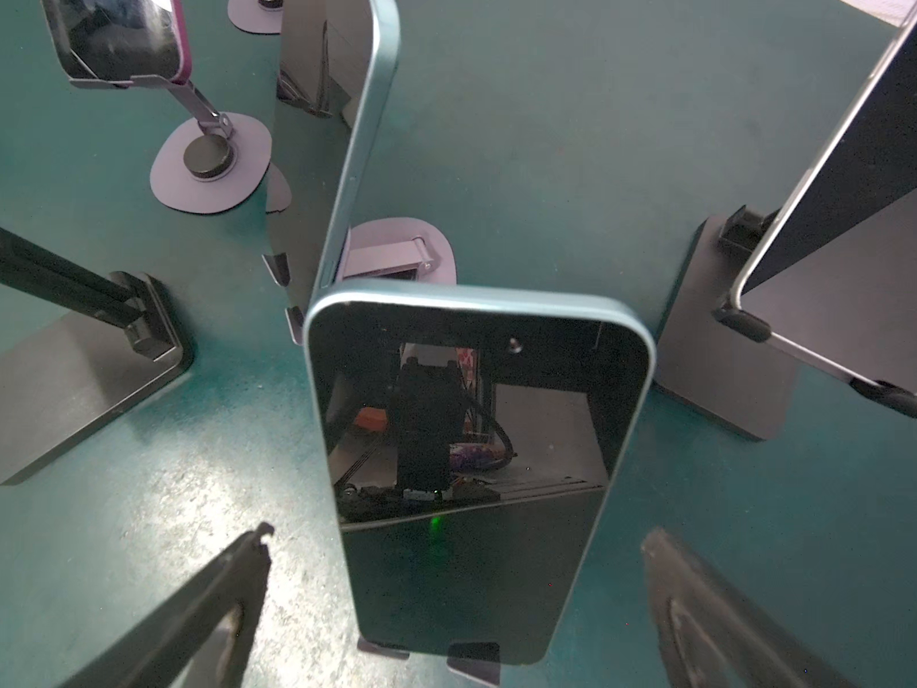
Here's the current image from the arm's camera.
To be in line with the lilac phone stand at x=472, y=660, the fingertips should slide 0.7 cm right.
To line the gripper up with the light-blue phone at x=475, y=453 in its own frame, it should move 0.6 cm right and 2.2 cm up.
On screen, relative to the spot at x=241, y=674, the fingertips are higher.
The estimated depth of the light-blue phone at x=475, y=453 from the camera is 9.1 cm.
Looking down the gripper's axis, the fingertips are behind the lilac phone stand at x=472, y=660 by 1.7 cm.
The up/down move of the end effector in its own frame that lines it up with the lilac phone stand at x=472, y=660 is 8.3 cm down.
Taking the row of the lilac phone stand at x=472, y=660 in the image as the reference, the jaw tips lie above it.
